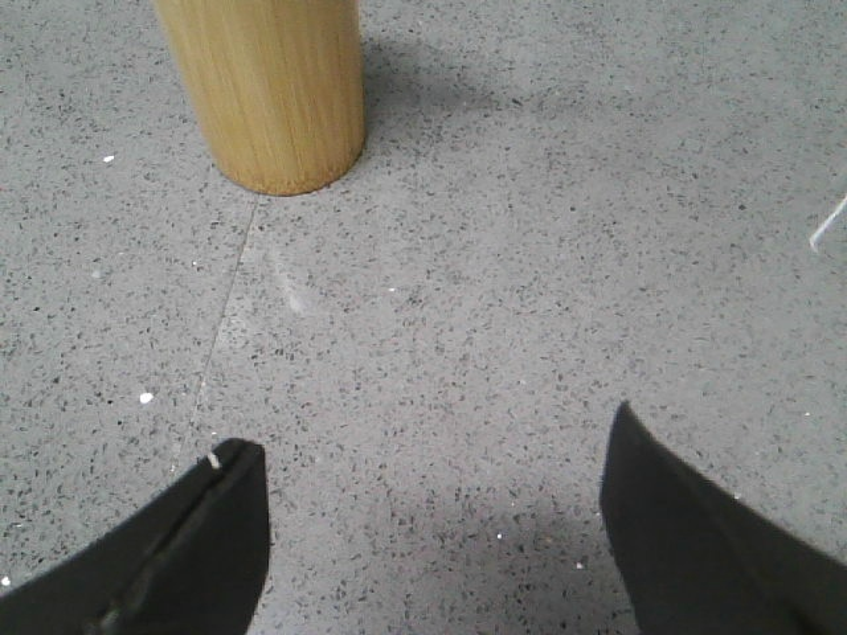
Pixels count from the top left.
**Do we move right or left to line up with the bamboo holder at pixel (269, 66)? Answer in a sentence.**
Measured against the claw, the bamboo holder at pixel (269, 66) lies left.

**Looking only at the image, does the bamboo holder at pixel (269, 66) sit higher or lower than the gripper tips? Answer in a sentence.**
The bamboo holder at pixel (269, 66) is higher in the image.

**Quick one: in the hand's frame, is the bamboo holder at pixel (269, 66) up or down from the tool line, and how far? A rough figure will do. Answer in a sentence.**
Relative to where the jaws point in the wrist view, the bamboo holder at pixel (269, 66) is 67 mm up.

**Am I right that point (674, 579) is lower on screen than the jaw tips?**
Yes.

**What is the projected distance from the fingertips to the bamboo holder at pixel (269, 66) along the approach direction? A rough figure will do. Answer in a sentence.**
For the fingertips to be even with the bamboo holder at pixel (269, 66), the arm must advance 171 mm.

